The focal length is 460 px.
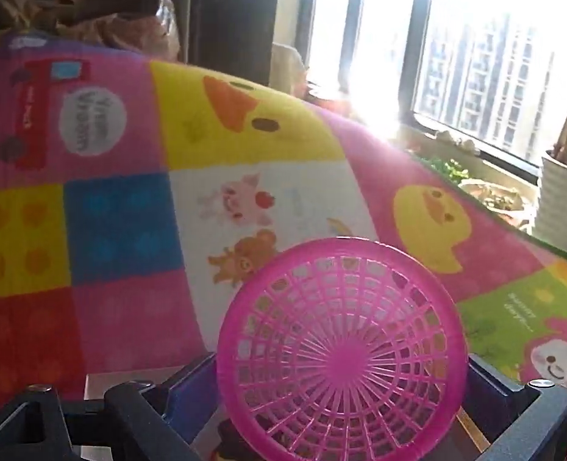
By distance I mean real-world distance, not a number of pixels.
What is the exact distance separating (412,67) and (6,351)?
108.36 inches

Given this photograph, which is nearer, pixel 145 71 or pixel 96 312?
pixel 96 312

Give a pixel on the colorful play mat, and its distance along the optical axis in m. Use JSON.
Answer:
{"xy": [111, 237], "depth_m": 0.382}

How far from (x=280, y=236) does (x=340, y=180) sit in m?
0.10

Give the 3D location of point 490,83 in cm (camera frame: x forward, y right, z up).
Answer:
(220.5, 110.0, 81.5)

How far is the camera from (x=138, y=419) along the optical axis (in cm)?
8.1

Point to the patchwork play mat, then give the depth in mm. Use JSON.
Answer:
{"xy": [123, 188], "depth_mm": 404}

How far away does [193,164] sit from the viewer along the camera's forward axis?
0.44 m

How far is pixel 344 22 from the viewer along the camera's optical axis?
3155 millimetres

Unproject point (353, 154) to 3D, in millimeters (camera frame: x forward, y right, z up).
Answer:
(518, 79, 88)

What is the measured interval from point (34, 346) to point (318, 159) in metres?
0.34

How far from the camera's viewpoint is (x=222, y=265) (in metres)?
0.40

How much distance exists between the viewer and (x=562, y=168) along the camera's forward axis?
140.4 cm

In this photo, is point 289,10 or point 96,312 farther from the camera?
point 289,10

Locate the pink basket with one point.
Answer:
[341, 363]

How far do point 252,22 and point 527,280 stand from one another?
2.548 ft

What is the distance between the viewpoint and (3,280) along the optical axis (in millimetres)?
333

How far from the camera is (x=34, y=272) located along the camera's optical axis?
346 millimetres

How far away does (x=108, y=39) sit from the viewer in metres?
0.57

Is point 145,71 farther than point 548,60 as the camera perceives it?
No
